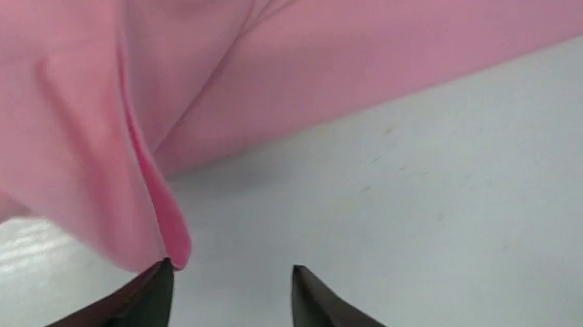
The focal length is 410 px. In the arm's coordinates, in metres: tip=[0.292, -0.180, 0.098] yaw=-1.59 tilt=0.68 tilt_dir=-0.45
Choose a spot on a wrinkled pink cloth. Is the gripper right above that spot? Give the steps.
Wrinkled pink cloth: pixel (71, 88)
Where the gripper would land: (187, 215)
Gap right in the picture ≈ -0.053 m
Gap up in the picture ≈ 0.066 m
Picture right, in the arm's axes = (cos(yaw), sin(yaw)) = (cos(-1.59), sin(-1.59)) = (-0.019, -1.000)
Picture up, in the arm's axes = (-sin(yaw), cos(yaw)) = (1.000, -0.019)
Move = gap right × picture right + gap up × picture up = -0.053 × (-0.019, -1.000) + 0.066 × (1.000, -0.019) = (0.067, 0.052) m
Goal = tip + move = (0.292, -0.180) + (0.067, 0.052) = (0.359, -0.128) m
Length of the move = √(0.067² + 0.052²) = 0.085 m
Lined up (within 0.02 m)? 0.085 ≥ 0.02, so no
